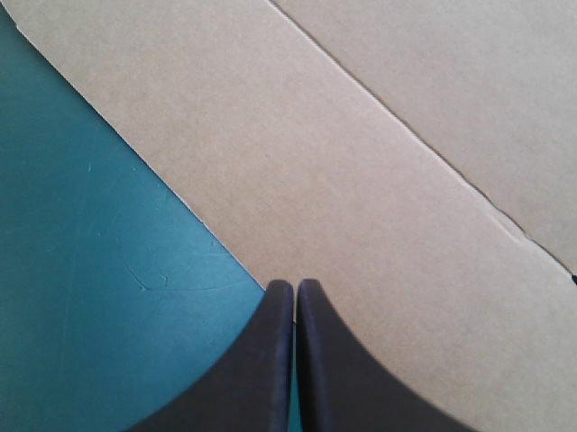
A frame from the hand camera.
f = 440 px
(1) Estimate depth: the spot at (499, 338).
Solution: 8.1 in
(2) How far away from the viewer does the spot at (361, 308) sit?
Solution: 8.2 in
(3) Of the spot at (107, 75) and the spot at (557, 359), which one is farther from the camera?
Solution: the spot at (107, 75)
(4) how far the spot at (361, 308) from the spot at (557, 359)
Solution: 3.6 in
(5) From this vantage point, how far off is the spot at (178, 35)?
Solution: 9.6 in
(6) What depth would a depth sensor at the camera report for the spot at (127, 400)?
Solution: 7.7 in
